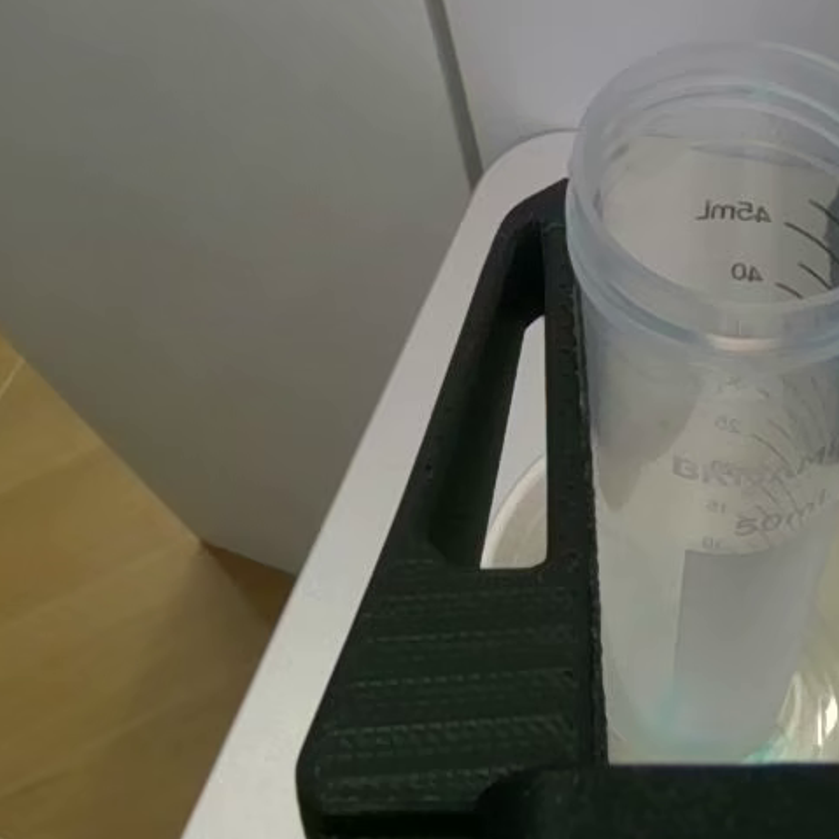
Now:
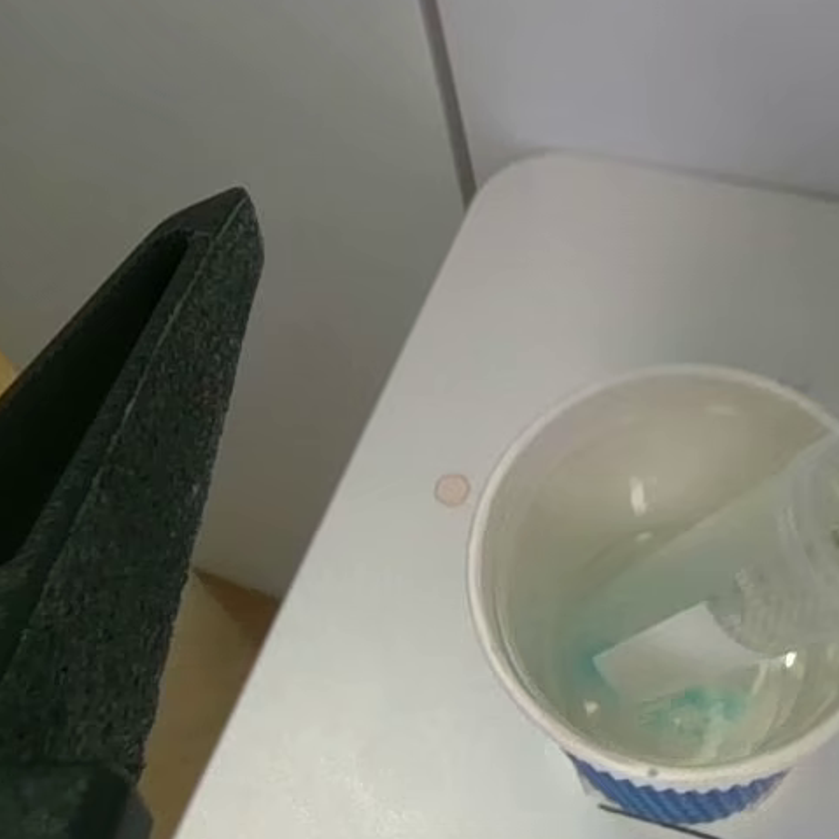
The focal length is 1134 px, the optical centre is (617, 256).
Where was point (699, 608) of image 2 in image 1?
[732, 670]
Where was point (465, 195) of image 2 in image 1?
[470, 176]
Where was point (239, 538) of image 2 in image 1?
[247, 515]
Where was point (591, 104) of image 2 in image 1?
[604, 78]
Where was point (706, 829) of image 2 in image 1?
out of view
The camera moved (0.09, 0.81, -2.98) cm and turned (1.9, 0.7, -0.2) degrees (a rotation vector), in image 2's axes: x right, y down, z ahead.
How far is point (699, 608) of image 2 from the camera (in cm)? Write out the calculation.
Match in image 1: (732, 670)
Lens distortion: small
With the camera's turn undone = (732, 670) rotated by (-1.9, -0.7, 0.2) degrees = (718, 713)
Disparity in y = 713 - 608 = 105 px
Pixels from centre = 713 - 256 = 457 px
Depth = (focal length × move down - pixels from centre × move ahead) / disparity = (1134 × 0.81 - 457 × (-2.98)) / 105 = (918.54 - (-1361.86)) / 105 = 2280.4 / 105 = 21.7 cm
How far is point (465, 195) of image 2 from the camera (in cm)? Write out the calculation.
Match in image 1: (470, 176)
Lens distortion: small
With the camera's turn undone = (470, 176) rotated by (-1.9, -0.7, 0.2) degrees = (456, 213)
Disparity in y = 213 - 195 = 18 px
Pixels from centre = 213 - 256 = -43 px
Depth = (focal length × move down - pixels from centre × move ahead) / disparity = (1134 × 0.81 - (-43) × (-2.98)) / 18 = (918.54 - 128.14) / 18 = 790.4 / 18 = 43.9 cm
